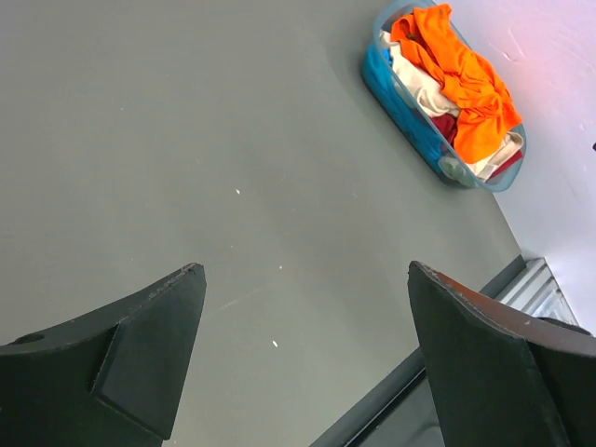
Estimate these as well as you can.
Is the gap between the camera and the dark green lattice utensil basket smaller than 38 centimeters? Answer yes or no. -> There isn't a dark green lattice utensil basket in this view.
What's the depth to the bright orange t-shirt? -> 59.3 centimeters.
Please tell me the depth of the blue basket as seen from the camera. -> 59.8 centimeters.
camera to the point at (386,220) distance pls -> 56.3 centimeters.
